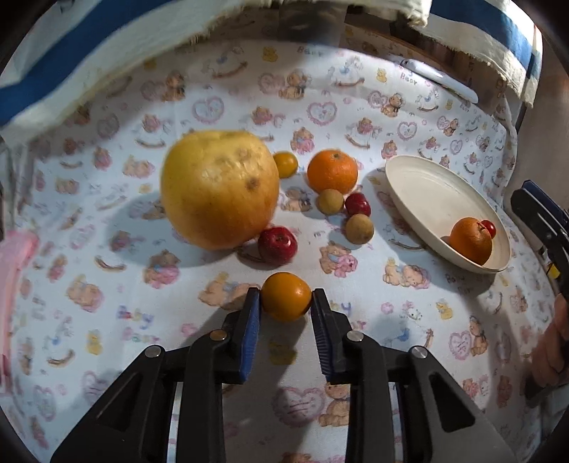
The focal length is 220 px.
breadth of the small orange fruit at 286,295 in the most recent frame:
3 centimeters
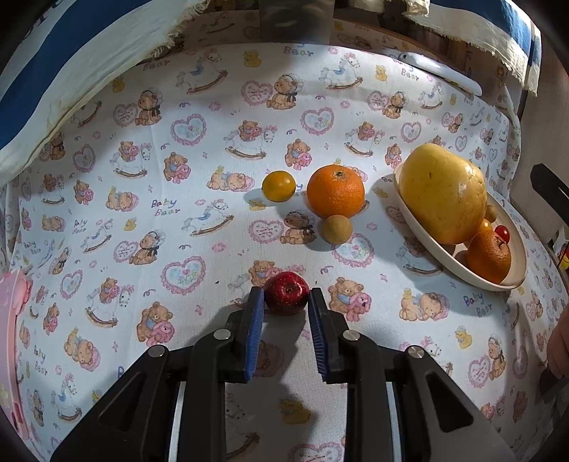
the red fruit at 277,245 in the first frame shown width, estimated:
3 centimeters
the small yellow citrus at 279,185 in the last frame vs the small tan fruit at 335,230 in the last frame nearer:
the small tan fruit
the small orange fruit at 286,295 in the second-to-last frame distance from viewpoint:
11 centimeters
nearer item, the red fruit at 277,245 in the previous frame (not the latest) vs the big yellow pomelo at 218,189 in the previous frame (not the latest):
the big yellow pomelo
